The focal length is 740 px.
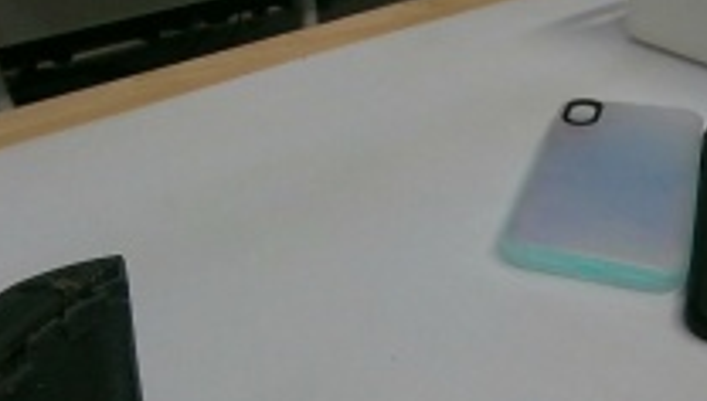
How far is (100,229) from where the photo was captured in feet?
1.111

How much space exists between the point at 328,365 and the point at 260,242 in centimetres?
8.2

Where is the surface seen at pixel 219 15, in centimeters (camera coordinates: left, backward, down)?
(38.4, -226.6, -53.6)

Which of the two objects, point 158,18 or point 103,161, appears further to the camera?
point 158,18

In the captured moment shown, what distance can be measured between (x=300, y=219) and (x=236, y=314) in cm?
6.5

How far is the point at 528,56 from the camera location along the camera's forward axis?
1.562 ft

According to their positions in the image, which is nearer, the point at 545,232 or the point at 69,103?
the point at 545,232

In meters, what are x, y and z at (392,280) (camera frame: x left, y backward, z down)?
(-0.016, -0.293, 0.032)

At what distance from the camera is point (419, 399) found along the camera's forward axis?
0.783 ft

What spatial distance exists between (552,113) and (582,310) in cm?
16.6

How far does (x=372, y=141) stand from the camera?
392 mm

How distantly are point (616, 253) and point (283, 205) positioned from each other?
0.493 feet

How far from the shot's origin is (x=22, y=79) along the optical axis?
208.3 cm

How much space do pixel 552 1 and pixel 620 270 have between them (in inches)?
13.50

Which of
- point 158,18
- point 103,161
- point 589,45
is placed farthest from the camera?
point 158,18

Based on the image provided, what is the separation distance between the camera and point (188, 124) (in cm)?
42.3

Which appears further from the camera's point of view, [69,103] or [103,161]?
[69,103]

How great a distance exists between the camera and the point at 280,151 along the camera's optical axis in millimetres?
391

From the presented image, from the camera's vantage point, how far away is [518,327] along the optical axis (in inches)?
10.36

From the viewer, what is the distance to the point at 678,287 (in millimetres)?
275

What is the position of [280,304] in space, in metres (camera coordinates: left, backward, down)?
(0.027, -0.287, 0.040)

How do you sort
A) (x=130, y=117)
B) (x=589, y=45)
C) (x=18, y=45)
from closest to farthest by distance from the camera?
(x=130, y=117), (x=589, y=45), (x=18, y=45)

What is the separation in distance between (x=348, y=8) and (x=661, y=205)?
227.9 cm
